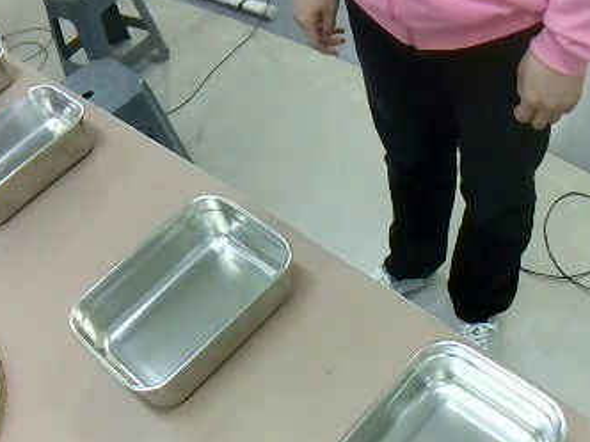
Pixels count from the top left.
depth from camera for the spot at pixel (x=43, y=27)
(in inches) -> 111.1in
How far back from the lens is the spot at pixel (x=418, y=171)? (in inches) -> 48.8in
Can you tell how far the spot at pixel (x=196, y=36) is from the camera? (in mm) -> 2547mm
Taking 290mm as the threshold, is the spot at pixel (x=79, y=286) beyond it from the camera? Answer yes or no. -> yes
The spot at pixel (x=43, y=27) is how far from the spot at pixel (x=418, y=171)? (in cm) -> 229.5cm
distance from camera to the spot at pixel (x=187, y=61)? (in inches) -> 96.3in
